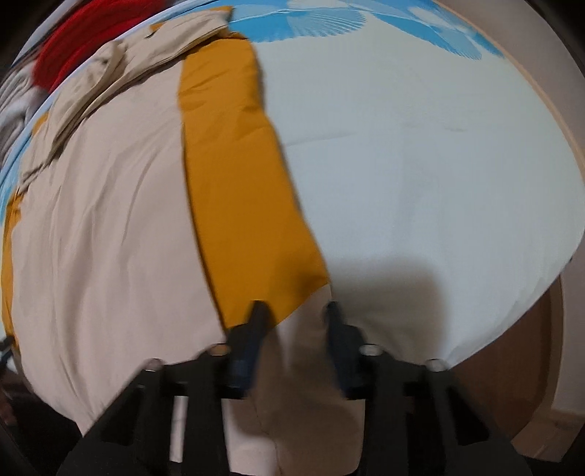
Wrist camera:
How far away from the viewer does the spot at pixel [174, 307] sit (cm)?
Along the camera's viewing axis, the spot at pixel [174, 307] is 13.6 centimetres out.
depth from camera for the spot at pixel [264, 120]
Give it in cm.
Measured from the camera, the spot at pixel [264, 120] is 15.3 centimetres away.
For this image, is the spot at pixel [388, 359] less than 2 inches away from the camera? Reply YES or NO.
NO
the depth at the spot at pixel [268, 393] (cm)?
From the viewpoint of this photo, the spot at pixel [268, 393] is 12.0 centimetres away.
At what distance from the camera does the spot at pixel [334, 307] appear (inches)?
From where the picture was taken, the spot at pixel [334, 307] is about 4.2 inches away.
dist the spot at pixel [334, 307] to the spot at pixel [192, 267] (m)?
The distance of the spot at pixel [334, 307] from the spot at pixel [192, 267] is about 0.095 metres.
